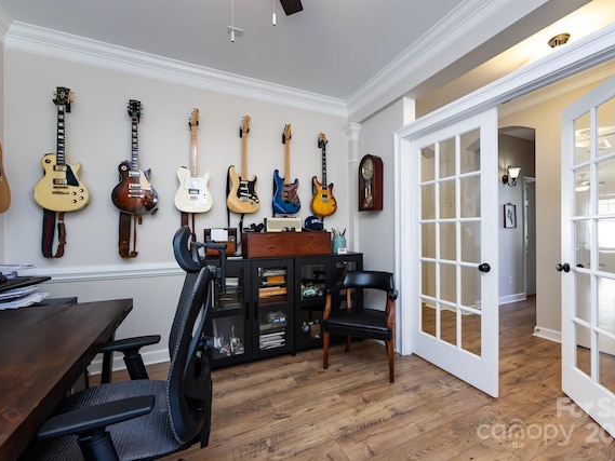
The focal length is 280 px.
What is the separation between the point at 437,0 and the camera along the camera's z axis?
170 cm

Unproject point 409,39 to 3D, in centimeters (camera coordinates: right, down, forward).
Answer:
(77, -145, 207)

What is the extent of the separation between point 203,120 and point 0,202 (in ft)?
4.86

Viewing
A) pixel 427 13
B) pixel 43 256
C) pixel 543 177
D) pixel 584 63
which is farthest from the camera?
pixel 543 177

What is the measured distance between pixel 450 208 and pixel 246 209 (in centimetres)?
176

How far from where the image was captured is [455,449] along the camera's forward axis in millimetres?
1406

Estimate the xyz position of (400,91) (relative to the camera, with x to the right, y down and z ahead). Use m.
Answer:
(0.82, -1.22, 2.40)

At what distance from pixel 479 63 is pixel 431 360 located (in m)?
2.30

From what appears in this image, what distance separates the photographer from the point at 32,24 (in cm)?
208

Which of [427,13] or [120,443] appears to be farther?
[427,13]

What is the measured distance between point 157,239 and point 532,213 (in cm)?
524

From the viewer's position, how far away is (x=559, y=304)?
270 cm

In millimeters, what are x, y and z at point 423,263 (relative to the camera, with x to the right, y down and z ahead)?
(1020, 294, 2399)

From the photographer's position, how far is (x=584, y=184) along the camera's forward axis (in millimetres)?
1687

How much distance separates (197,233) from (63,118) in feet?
4.11

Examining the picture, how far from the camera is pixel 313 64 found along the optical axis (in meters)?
2.43

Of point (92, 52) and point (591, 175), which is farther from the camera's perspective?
point (92, 52)

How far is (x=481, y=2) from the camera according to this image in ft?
5.39

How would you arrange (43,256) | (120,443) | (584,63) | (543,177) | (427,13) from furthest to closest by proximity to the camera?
1. (543,177)
2. (43,256)
3. (427,13)
4. (584,63)
5. (120,443)

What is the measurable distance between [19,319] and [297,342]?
181cm

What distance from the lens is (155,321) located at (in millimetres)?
2454

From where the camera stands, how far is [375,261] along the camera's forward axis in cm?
281

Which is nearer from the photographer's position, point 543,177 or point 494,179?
point 494,179
